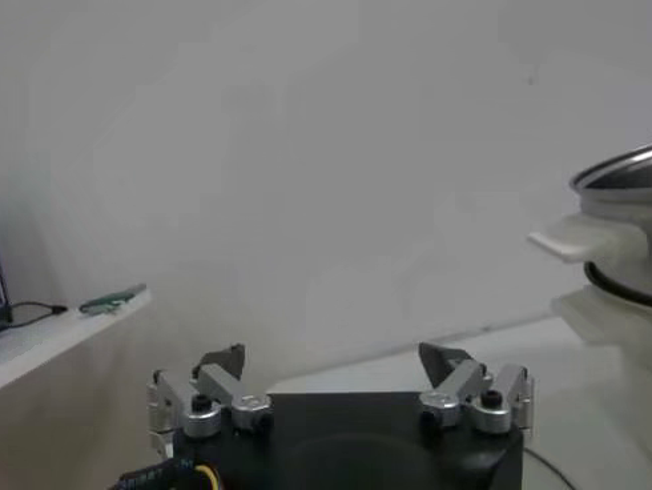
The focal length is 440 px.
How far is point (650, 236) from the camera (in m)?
0.251
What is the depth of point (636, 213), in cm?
25.5
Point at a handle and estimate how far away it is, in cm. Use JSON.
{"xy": [582, 239], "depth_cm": 27.9}
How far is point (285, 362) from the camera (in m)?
0.707
